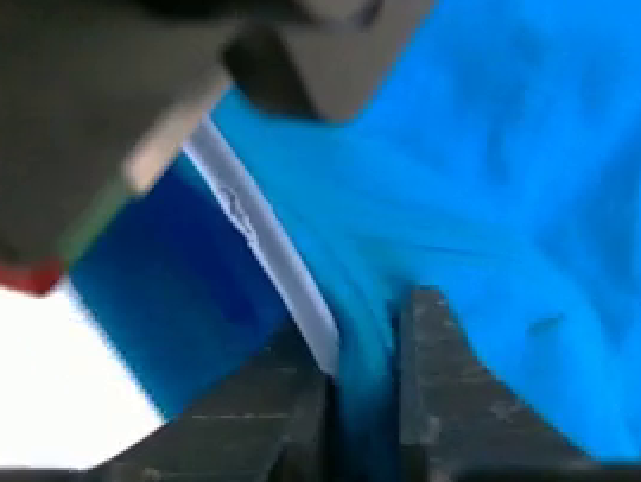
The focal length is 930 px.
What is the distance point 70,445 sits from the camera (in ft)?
1.13

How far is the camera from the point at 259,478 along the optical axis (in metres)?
0.07

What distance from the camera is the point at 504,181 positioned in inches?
7.77

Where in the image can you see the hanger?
(262,241)

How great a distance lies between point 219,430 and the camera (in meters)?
0.09

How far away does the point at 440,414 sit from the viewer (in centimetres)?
9.0

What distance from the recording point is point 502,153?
19.8 cm

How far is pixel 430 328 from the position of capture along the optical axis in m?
0.12

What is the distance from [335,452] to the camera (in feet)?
0.33

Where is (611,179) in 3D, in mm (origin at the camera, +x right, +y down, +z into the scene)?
(65, -14, 201)

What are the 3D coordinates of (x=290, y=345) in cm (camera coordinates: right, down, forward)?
(-0.3, 1.3, 11.4)
